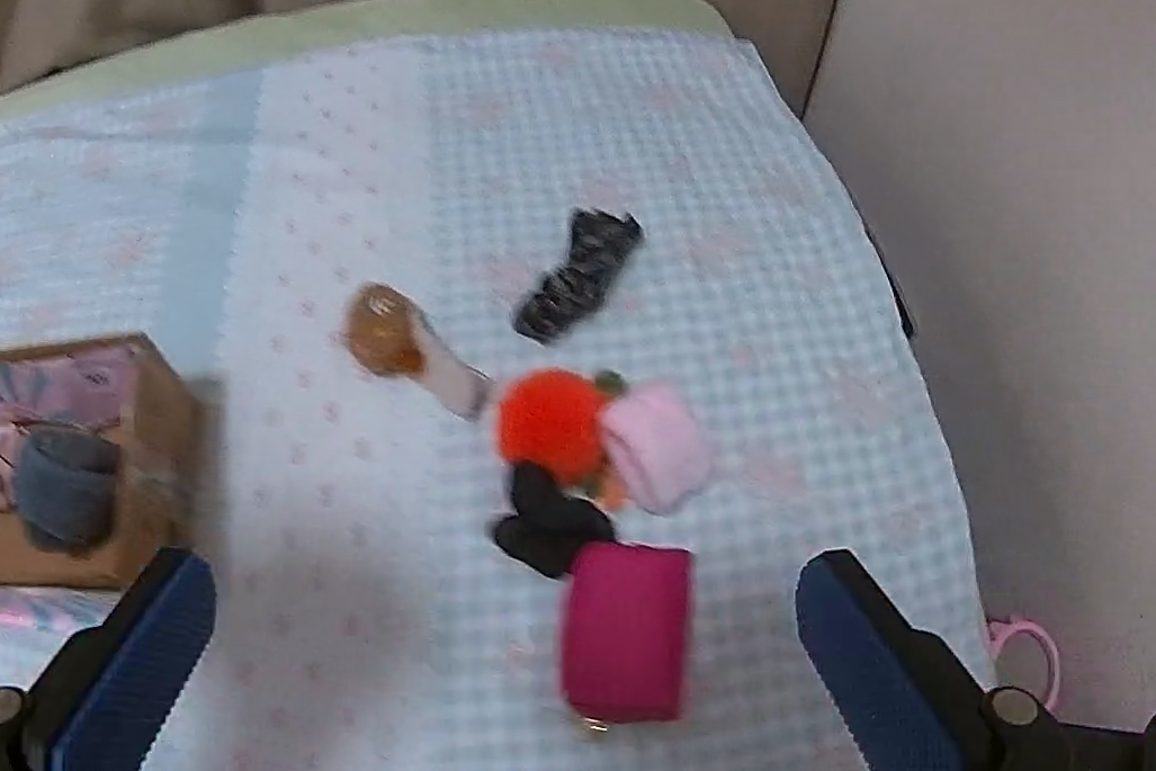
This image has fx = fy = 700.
Hey, how wide's the orange furry pom-pom?
6.2 centimetres

Q: distance between the orange furry pom-pom near <545, 411> and the cardboard box near <158, 432>?
25.0 centimetres

